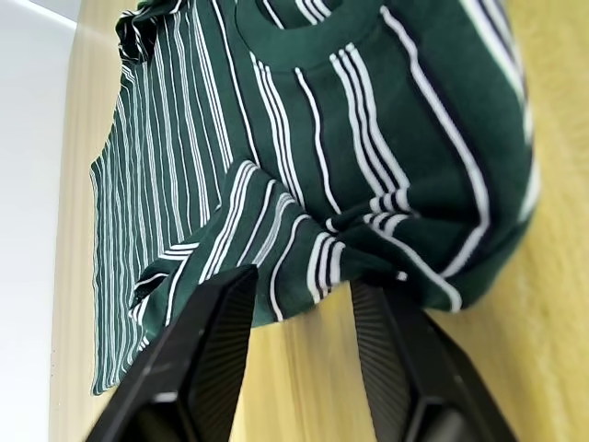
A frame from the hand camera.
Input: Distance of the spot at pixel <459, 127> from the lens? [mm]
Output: About 88 mm.
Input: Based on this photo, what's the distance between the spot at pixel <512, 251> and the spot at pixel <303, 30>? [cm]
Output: About 12.5 cm.
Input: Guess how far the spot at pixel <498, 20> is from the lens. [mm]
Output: About 86 mm.
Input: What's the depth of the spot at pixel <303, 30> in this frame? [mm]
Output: About 128 mm.
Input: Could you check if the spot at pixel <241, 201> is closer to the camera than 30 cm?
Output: Yes.
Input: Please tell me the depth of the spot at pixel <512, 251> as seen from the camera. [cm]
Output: About 8.2 cm.
